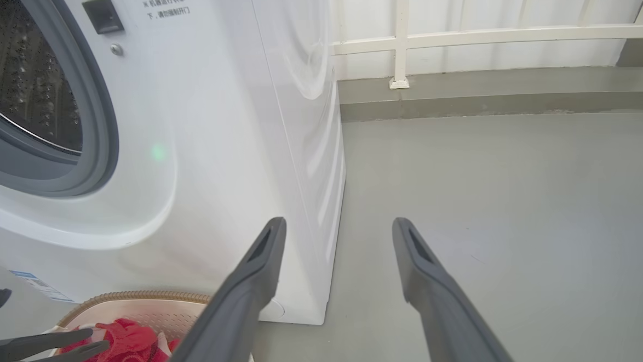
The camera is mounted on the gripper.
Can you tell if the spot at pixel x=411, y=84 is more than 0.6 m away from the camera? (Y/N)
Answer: Y
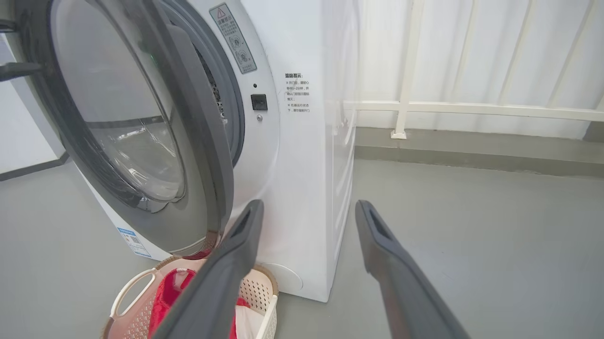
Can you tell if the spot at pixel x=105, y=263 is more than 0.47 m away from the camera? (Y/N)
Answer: Y
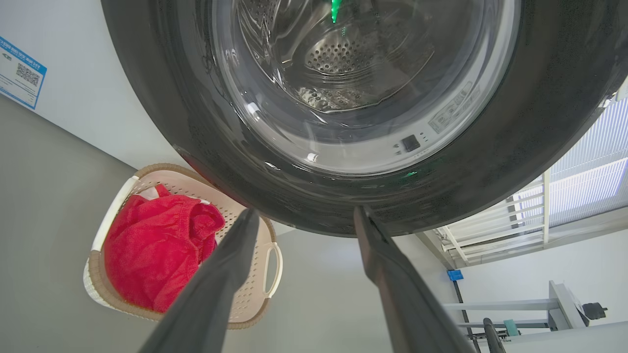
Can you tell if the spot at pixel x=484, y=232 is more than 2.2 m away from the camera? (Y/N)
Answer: N
